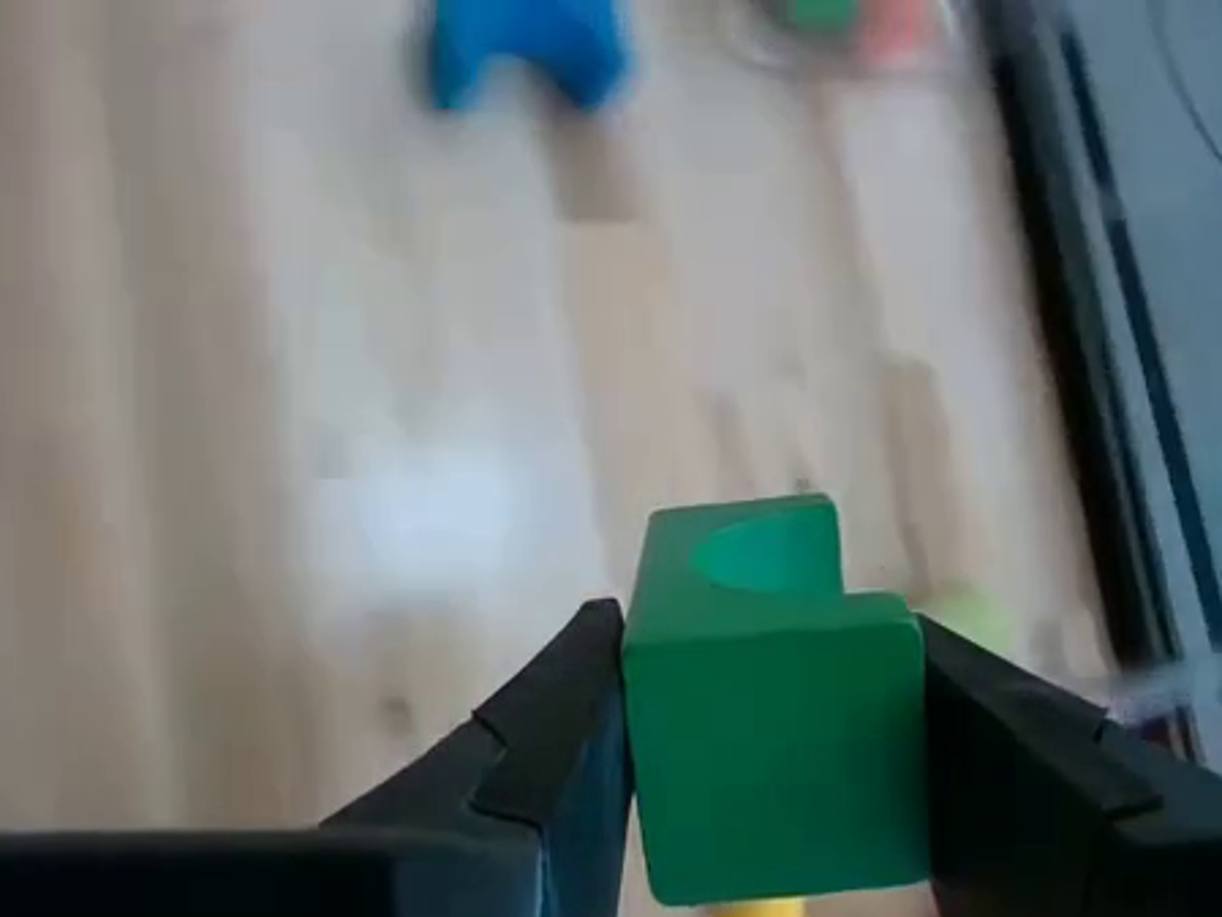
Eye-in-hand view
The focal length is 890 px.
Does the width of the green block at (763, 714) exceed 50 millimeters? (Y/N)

N

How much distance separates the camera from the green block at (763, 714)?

Approximately 0.086 meters.

